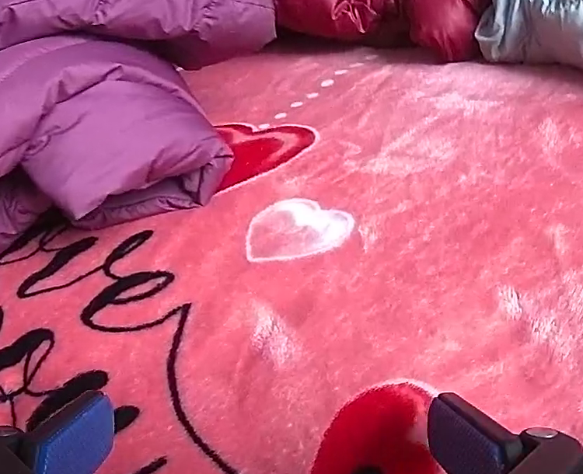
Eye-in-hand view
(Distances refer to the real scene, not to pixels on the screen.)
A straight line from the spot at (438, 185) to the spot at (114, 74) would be 16.1 centimeters long.
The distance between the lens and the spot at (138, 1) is 27.0 centimeters.
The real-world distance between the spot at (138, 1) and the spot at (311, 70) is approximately 16.4 centimeters.
